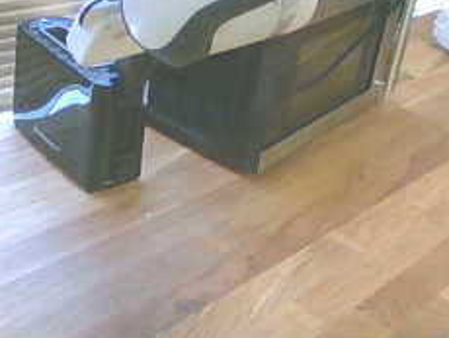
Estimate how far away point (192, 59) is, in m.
0.62
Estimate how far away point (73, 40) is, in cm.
77.3
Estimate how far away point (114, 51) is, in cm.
79.1
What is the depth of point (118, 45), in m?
0.79
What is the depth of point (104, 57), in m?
0.79
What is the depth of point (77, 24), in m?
0.76
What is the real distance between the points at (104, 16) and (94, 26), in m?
0.01
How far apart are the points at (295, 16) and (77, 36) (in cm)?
22.8
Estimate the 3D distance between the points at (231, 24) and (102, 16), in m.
0.17
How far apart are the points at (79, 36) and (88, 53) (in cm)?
2.0
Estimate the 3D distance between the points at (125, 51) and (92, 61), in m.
0.04
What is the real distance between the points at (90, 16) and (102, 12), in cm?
1.2
